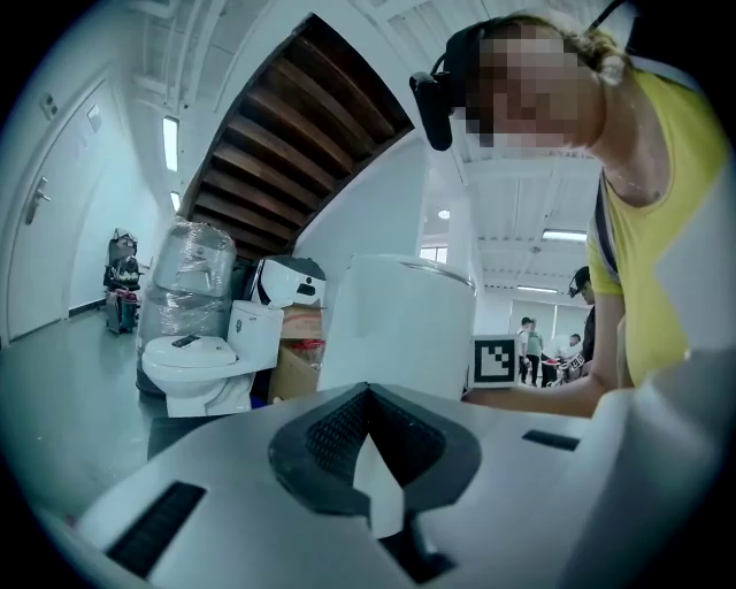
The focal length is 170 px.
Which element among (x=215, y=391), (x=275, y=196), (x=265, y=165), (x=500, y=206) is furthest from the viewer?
(x=500, y=206)

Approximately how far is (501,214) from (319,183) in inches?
104.10

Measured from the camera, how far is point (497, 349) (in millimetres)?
202

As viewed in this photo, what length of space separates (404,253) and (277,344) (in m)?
1.026

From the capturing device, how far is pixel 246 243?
1.875m

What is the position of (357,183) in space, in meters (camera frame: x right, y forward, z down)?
(-0.107, 1.743, -1.259)

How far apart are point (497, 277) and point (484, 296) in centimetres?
100.6

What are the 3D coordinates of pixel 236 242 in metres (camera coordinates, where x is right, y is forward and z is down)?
(-1.602, 1.801, -0.666)

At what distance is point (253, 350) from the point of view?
78.8 cm

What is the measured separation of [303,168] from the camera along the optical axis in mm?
1369

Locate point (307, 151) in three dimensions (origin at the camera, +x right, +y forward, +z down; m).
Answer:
(-0.552, 1.306, -1.359)

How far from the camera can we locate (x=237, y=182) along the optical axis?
1.288 metres

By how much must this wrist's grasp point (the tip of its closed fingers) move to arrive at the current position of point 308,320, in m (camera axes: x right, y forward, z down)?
(-0.392, 1.009, 0.108)

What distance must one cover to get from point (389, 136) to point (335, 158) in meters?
0.558

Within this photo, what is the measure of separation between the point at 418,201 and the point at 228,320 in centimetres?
162.9

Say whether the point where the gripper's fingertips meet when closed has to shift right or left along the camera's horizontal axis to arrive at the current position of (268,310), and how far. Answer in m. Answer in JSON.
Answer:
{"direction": "left", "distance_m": 0.524}

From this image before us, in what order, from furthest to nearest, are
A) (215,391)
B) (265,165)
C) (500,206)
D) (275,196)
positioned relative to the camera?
1. (500,206)
2. (275,196)
3. (265,165)
4. (215,391)

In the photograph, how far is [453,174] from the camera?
1513 millimetres

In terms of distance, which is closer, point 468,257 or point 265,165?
point 265,165

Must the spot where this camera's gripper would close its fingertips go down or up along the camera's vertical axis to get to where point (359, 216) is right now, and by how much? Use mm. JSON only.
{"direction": "up", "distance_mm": 830}

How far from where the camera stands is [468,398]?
0.653ft

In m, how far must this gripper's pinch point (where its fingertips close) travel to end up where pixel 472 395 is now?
0.183

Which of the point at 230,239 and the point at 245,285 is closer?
the point at 230,239

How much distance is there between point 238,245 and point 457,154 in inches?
104.31

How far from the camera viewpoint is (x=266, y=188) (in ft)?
4.865

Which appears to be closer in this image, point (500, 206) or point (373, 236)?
point (373, 236)

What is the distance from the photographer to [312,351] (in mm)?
1053
